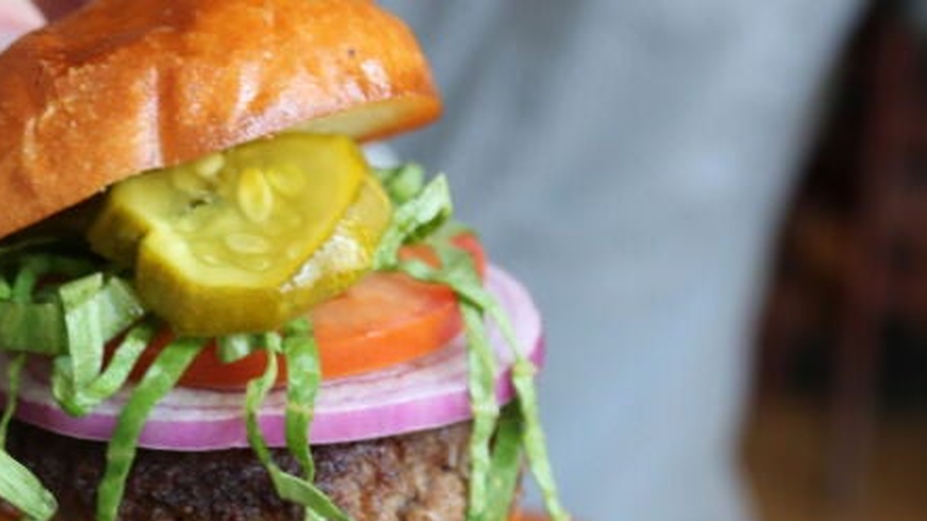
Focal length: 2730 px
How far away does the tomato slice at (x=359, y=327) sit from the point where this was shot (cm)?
35.3 cm
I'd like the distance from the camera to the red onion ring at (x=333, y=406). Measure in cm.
35.0 cm
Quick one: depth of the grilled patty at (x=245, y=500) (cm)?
35.3 cm
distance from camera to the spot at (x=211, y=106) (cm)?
34.0 cm
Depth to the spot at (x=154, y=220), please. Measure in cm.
34.5 cm
